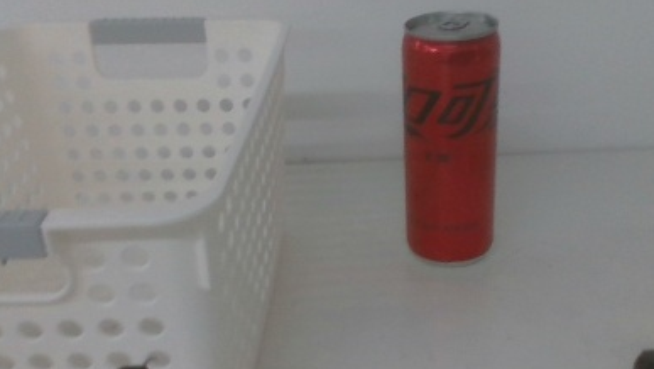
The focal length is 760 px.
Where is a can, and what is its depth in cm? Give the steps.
Position in the image: (448, 139)
Opposite edges: (451, 14), (451, 261)
Size in pixels = 261 - 14 = 247 px
True size ≈ 15.2 cm
Distance = focal length × true size / size in pixels = 760 × 15.2 / 247 = 46.8 cm
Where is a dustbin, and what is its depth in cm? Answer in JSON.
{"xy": [169, 132], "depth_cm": 49.4}
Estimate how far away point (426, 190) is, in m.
0.462
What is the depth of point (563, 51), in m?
0.606
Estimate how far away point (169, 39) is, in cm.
46.3
